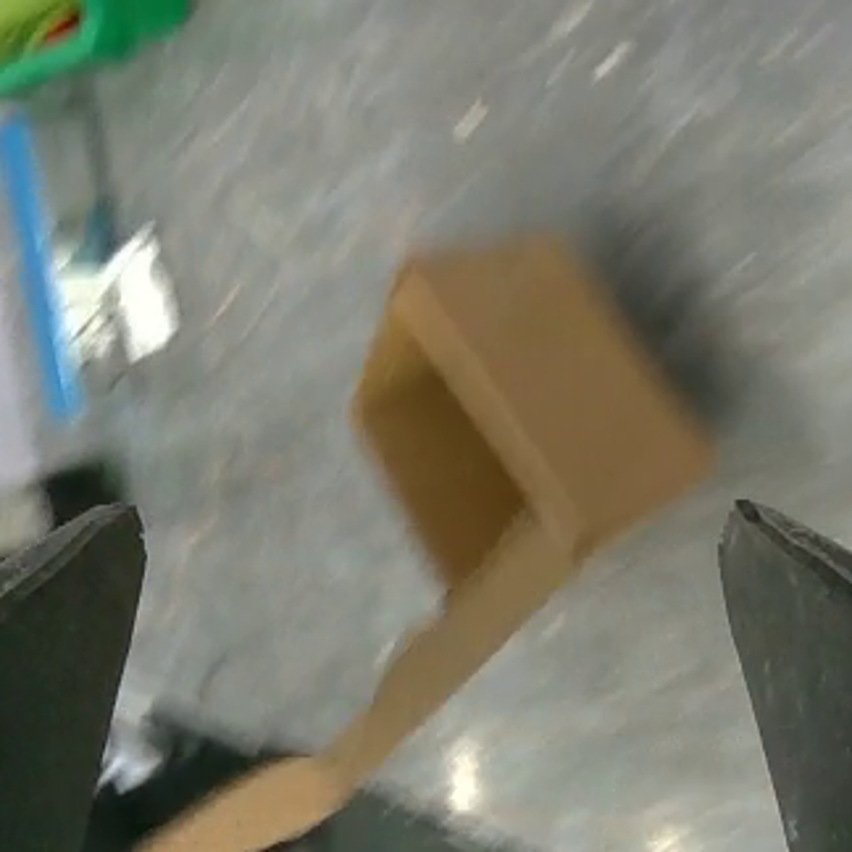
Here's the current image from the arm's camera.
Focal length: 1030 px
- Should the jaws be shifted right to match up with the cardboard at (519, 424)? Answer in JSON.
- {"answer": true}
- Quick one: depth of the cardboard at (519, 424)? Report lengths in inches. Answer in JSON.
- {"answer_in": 11.8}
